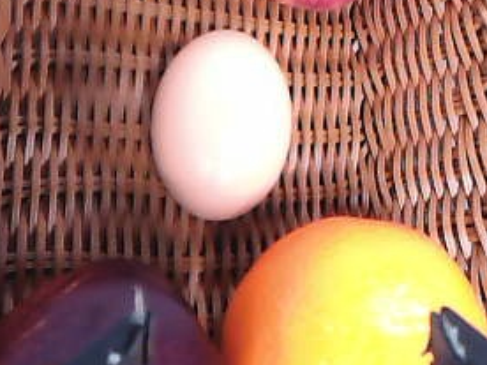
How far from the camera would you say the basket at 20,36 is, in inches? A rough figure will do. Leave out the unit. 10
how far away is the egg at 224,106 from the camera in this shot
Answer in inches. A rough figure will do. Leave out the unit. 9
